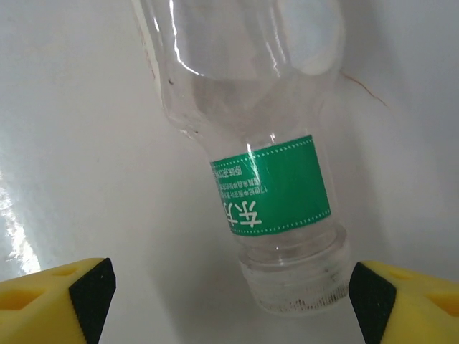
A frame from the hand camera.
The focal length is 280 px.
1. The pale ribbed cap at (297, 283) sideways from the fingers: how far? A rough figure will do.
2 cm right, more or less.
